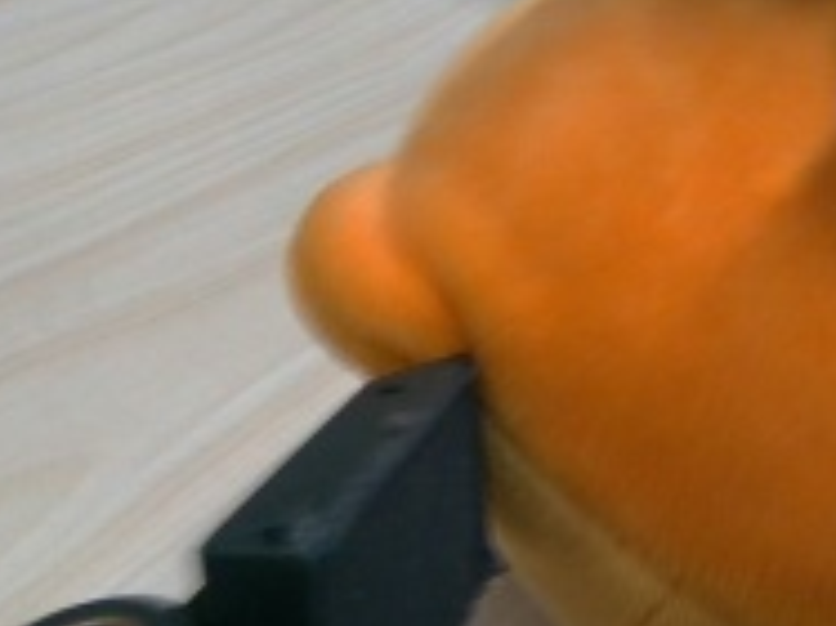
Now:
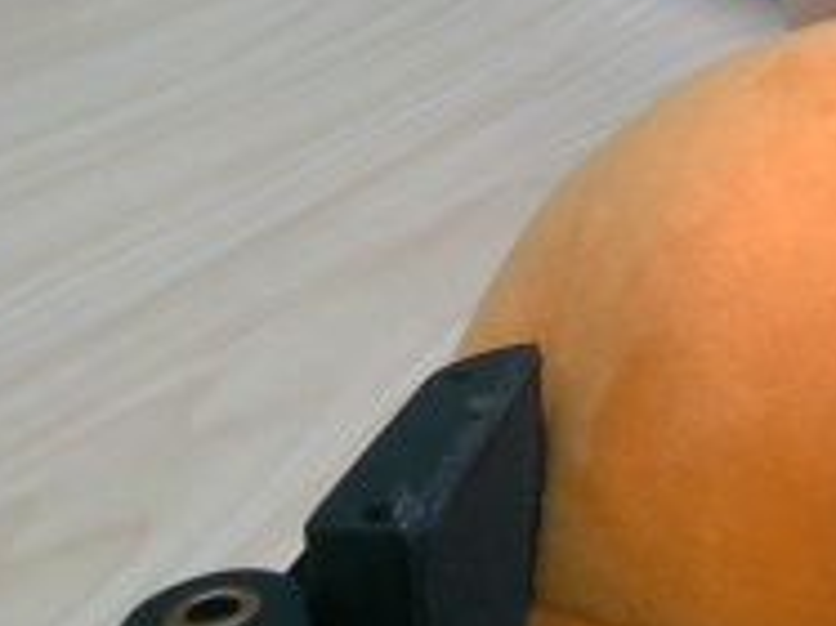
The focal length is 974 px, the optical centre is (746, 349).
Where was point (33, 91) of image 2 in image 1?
out of view
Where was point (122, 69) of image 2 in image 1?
out of view
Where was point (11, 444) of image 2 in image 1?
out of view
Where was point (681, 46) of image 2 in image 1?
hidden
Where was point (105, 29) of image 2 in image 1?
out of view
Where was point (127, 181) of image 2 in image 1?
out of view
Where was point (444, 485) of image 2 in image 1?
on the gripper
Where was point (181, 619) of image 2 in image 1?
on the gripper
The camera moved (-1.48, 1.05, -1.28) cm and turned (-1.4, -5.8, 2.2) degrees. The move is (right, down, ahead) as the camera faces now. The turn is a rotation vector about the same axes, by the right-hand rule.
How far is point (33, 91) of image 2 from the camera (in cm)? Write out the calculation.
In image 1: out of view, so can't triangulate
Depth by eye ≈ 27.2 cm
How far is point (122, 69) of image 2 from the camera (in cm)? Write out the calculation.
In image 1: out of view, so can't triangulate
Depth by eye ≈ 28.3 cm
